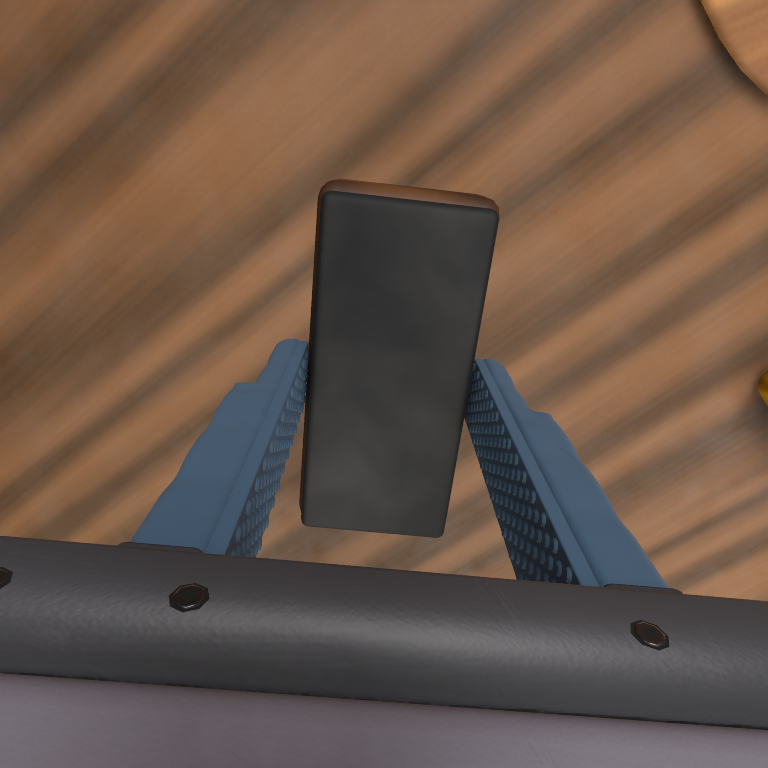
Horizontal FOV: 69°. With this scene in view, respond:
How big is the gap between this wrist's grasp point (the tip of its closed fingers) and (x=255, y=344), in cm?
14.4

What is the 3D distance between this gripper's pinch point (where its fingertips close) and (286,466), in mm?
172

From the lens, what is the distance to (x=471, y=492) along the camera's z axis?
36.6 centimetres

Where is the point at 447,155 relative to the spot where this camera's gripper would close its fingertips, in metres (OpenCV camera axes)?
(0.031, -0.117, 0.081)

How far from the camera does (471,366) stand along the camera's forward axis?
191 mm

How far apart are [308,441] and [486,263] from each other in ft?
0.287

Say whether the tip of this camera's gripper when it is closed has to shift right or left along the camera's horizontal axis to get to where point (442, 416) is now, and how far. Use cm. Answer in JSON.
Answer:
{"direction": "right", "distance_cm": 1.9}

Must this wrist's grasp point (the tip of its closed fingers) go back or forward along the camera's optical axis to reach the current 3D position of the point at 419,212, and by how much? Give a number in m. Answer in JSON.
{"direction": "back", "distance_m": 0.036}

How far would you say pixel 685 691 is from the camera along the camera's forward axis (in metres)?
0.064

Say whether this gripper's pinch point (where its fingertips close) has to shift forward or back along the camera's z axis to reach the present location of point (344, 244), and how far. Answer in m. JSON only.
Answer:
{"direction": "back", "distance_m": 0.033}

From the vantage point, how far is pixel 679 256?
0.309 metres

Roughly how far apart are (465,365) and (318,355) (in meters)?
0.050

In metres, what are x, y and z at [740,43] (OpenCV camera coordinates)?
(0.168, -0.161, 0.264)

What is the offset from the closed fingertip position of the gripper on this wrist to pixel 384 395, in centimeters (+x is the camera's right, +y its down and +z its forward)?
(-0.1, 0.6, -1.4)

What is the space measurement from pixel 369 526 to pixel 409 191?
12.2cm

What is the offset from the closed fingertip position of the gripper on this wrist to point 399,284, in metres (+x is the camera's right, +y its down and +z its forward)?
(0.003, -0.031, -0.028)

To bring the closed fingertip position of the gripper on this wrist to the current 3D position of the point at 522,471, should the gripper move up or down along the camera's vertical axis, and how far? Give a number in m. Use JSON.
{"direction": "down", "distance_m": 0.022}

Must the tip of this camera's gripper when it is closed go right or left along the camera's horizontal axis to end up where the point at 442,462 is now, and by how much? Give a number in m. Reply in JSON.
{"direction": "right", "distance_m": 0.020}

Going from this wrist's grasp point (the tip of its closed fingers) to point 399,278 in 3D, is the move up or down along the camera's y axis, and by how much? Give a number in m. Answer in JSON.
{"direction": "up", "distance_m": 0.032}

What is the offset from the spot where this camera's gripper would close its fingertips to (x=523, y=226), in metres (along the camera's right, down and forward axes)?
(0.074, -0.084, 0.094)
